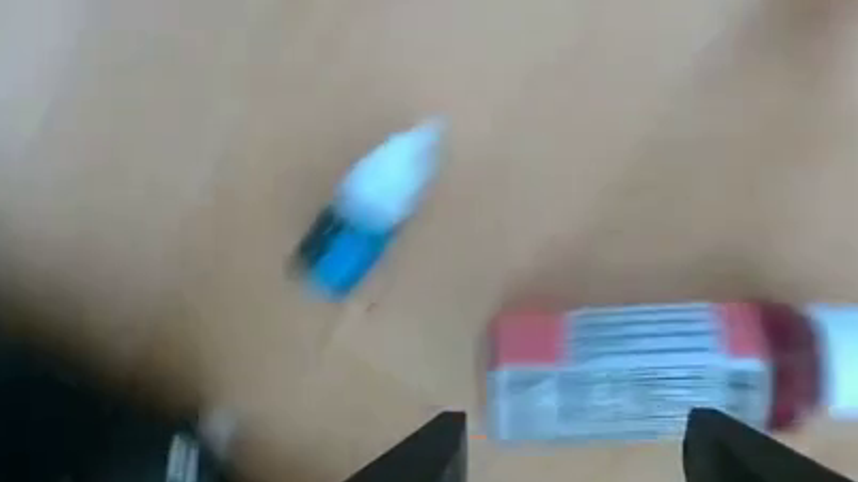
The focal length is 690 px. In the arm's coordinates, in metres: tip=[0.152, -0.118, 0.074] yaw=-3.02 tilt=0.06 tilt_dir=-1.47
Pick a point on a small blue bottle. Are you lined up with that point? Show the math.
Small blue bottle: at (363, 214)
Spot straight below the gripper: (531, 297)
Gap right in the image ≈ -0.043 m
Gap up in the image ≈ 0.025 m
Image right, in the arm's axes = (cos(yaw), sin(yaw)) = (cos(-3.02), sin(-3.02)) = (-0.993, -0.121)
Image up, in the arm's axes = (-sin(yaw), cos(yaw)) = (0.121, -0.993)
Move = gap right × image right + gap up × image up = -0.043 × (-0.993, -0.121) + 0.025 × (0.121, -0.993) = (0.046, -0.020) m
Goal = tip + move = (0.152, -0.118) + (0.046, -0.020) = (0.198, -0.138) m
Distance to move = √(0.046² + (-0.020)²) = 0.050 m
Lined up (within 0.02 m)? 0.050 ≥ 0.02, so no
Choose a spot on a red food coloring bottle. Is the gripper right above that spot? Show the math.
Red food coloring bottle: at (634, 372)
Spot straight below the gripper: (531, 297)
Gap right in the image ≈ 0.025 m
Gap up in the image ≈ -0.012 m
Image right, in the arm's axes = (cos(yaw), sin(yaw)) = (cos(-3.02), sin(-3.02)) = (-0.993, -0.121)
Image up, in the arm's axes = (-sin(yaw), cos(yaw)) = (0.121, -0.993)
Move = gap right × image right + gap up × image up = 0.025 × (-0.993, -0.121) + (-0.012) × (0.121, -0.993) = (-0.026, 0.009) m
Goal = tip + move = (0.152, -0.118) + (-0.026, 0.009) = (0.126, -0.109) m
Distance to move = √((-0.026)² + 0.009²) = 0.028 m
Lined up (within 0.02 m)? 0.028 ≥ 0.02, so no
